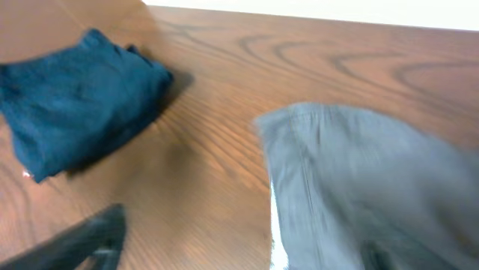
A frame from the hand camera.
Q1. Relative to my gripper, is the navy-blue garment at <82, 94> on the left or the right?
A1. left

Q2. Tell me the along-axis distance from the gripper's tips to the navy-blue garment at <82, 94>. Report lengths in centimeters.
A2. 33.8

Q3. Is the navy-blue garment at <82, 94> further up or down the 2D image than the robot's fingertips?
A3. up

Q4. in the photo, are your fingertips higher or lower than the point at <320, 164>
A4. lower

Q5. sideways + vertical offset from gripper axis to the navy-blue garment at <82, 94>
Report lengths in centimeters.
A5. 27.3 to the left, 4.0 down

